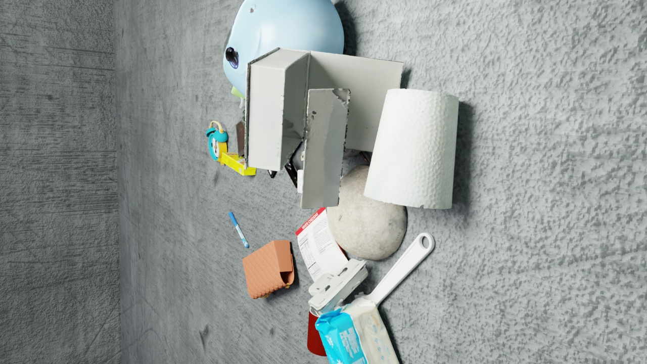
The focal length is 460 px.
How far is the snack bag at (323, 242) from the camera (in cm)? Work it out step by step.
Edges: (310, 216), (336, 273)
True size ~ 13.4 cm
Size in pixels = sqrt((336 - 310)**2 + (273 - 216)**2) = 63 px
Depth = focal length * true size / size in pixels = 460 * 13.4 / 63 = 97.8 cm
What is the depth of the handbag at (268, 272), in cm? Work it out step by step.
Edges: (265, 244), (274, 291)
True size ~ 11.9 cm
Size in pixels = sqrt((274 - 265)**2 + (291 - 244)**2) = 48 px
Depth = focal length * true size / size in pixels = 460 * 11.9 / 48 = 114.0 cm
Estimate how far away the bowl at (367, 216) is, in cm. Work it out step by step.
Edges: (340, 179), (400, 245)
True size ~ 16.2 cm
Size in pixels = sqrt((400 - 340)**2 + (245 - 179)**2) = 89 px
Depth = focal length * true size / size in pixels = 460 * 16.2 / 89 = 83.7 cm
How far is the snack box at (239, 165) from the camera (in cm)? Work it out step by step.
Edges: (220, 154), (256, 173)
True size ~ 11.2 cm
Size in pixels = sqrt((256 - 220)**2 + (173 - 154)**2) = 41 px
Depth = focal length * true size / size in pixels = 460 * 11.2 / 41 = 125.7 cm
